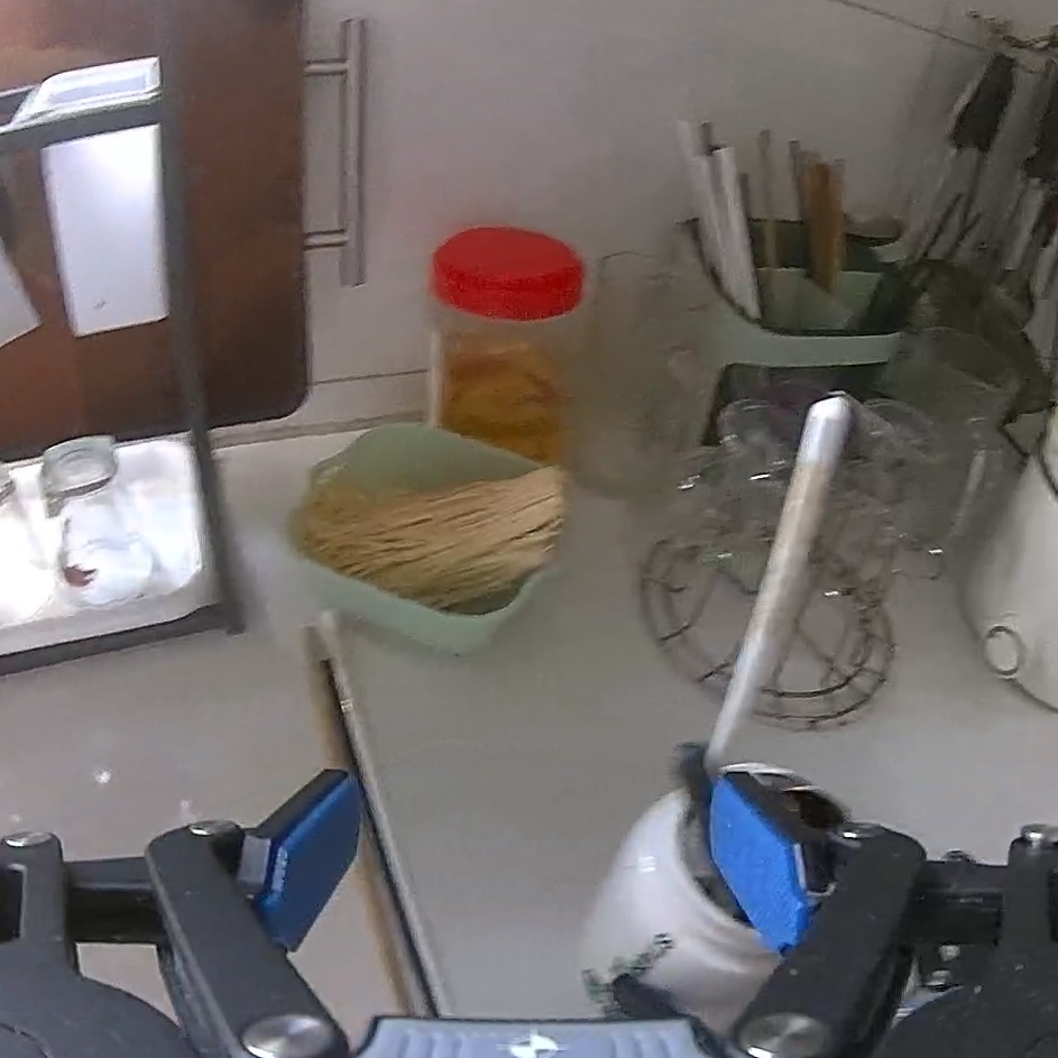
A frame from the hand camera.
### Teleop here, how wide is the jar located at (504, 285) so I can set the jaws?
Approximately 8.7 cm.

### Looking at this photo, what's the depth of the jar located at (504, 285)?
It's about 45.4 cm away.

